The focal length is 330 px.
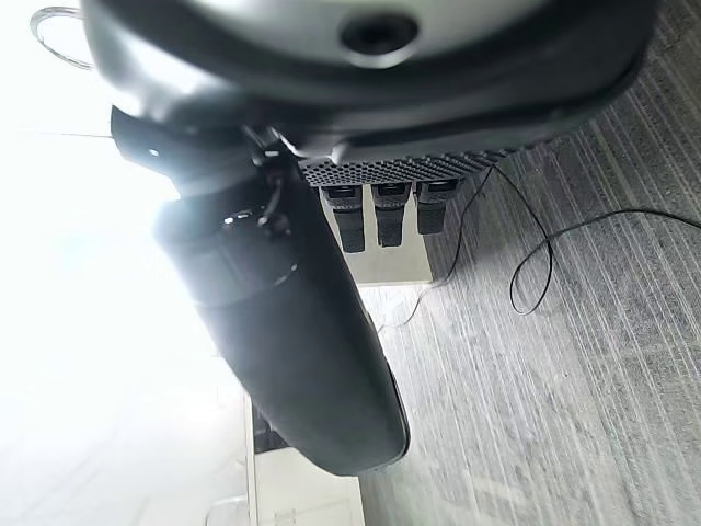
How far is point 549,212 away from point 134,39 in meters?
0.911

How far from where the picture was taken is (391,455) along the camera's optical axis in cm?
8.5

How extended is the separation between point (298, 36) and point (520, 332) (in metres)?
0.984

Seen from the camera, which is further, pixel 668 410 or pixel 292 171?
pixel 668 410

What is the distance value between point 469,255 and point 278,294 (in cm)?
109.6

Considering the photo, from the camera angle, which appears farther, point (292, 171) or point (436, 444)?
point (436, 444)

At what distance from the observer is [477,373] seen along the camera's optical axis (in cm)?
107.3

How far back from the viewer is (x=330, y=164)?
0.090 metres

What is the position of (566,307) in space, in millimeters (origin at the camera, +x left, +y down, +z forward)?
(-501, 72, 766)

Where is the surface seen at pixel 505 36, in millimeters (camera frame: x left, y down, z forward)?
(-24, -38, 52)

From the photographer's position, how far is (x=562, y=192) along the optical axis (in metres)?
0.757

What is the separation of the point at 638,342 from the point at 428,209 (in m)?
0.700

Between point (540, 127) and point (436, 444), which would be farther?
point (436, 444)

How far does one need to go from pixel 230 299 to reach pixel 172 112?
1.30 inches

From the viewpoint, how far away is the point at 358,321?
6.7 cm

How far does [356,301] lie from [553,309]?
880 millimetres

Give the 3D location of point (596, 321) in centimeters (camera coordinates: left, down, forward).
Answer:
(-52.4, 9.7, 70.5)

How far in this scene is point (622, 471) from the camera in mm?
666

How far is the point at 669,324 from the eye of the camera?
0.582 metres

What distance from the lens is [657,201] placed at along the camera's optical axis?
58.5 cm

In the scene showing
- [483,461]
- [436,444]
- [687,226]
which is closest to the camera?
[687,226]

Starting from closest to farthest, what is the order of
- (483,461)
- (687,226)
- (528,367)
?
(687,226), (528,367), (483,461)

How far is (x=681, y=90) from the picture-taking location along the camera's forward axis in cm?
53.6
